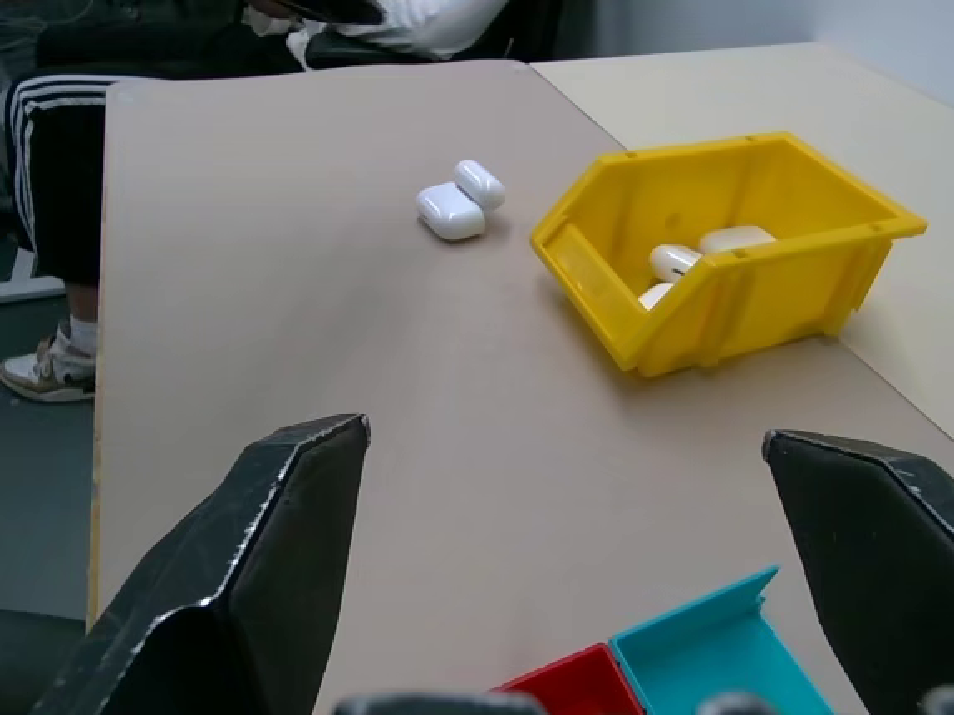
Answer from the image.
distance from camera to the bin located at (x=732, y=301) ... 31.2 cm
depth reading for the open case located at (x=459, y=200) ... 43.1 cm
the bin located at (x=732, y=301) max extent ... 18.7 cm
